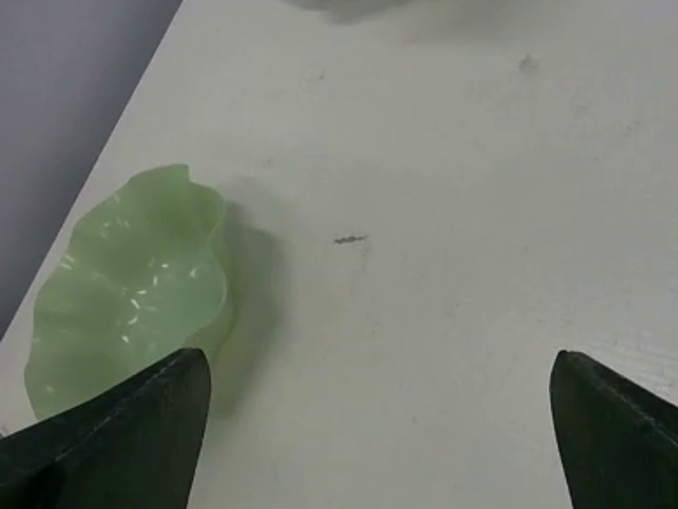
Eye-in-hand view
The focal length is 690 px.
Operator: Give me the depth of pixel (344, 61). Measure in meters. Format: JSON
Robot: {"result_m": 0.564}
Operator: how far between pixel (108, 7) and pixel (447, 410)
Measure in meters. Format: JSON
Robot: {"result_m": 0.631}
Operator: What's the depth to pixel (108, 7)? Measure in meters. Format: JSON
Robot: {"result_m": 0.788}
